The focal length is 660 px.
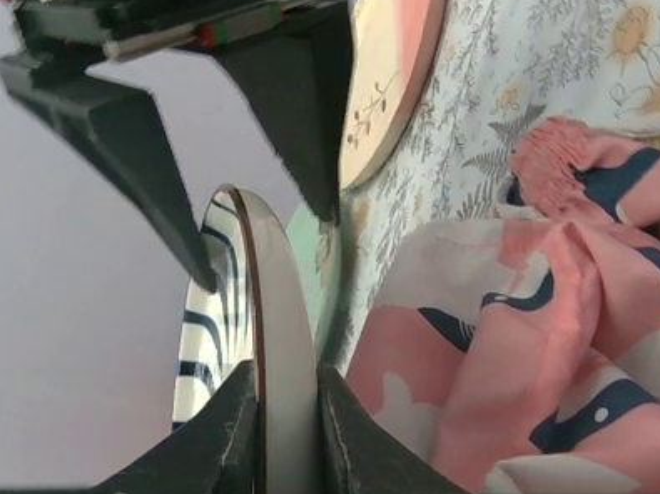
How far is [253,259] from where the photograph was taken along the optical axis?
0.464ft

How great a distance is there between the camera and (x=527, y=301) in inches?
7.64

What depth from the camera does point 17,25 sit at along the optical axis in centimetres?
25.1

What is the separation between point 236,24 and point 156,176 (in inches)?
2.20

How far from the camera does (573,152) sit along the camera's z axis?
22.7 cm

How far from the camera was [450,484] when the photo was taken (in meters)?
0.08

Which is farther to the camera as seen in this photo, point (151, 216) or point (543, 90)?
point (543, 90)

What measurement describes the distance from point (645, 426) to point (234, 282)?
0.12m

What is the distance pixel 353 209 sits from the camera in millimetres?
537

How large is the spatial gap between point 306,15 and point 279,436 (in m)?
0.17

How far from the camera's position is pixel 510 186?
26.2 cm

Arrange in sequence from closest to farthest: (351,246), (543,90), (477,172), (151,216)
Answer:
(151,216) → (543,90) → (477,172) → (351,246)

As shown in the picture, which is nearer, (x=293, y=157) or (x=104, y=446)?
(x=293, y=157)

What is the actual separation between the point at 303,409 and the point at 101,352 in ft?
2.11

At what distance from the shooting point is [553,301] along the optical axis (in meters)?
0.18

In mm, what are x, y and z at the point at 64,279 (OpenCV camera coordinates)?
(-280, 34, 675)

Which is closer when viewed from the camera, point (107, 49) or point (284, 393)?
point (284, 393)

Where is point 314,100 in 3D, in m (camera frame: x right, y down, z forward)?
(-0.006, -0.053, 0.245)

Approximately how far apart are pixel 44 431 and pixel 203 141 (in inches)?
14.74

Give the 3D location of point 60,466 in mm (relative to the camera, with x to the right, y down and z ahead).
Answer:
(-312, 255, 727)

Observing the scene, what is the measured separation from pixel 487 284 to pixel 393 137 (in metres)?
0.26

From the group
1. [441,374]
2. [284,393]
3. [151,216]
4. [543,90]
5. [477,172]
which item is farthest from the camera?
[477,172]

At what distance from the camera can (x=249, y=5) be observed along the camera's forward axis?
220 millimetres
